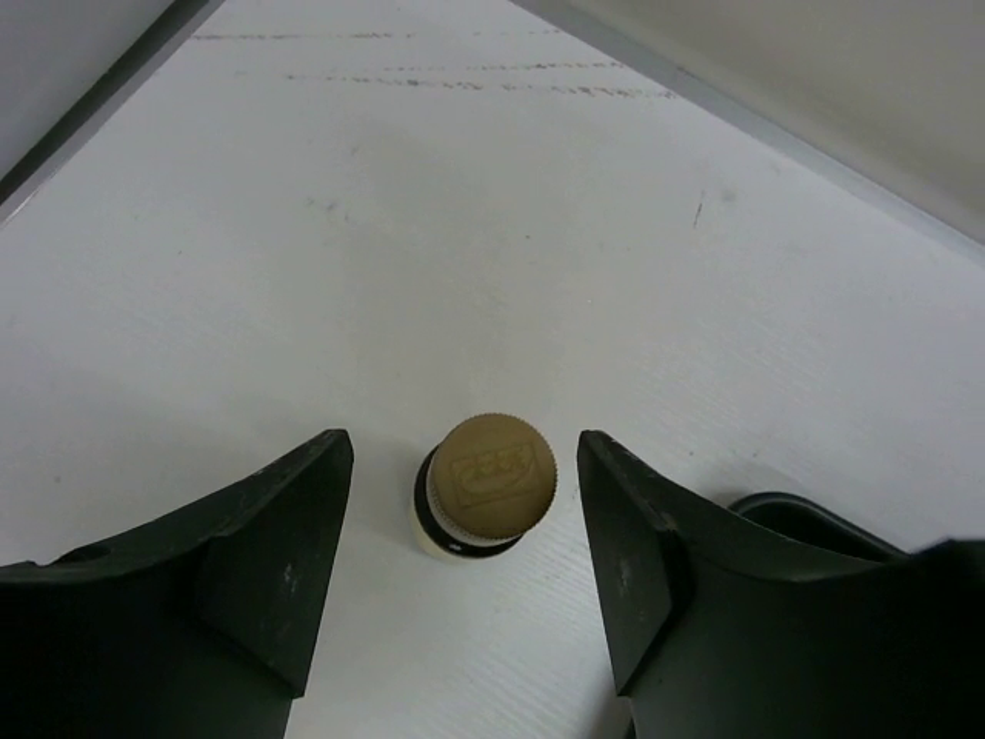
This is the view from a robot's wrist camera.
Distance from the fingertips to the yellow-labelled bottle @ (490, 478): 21 mm.
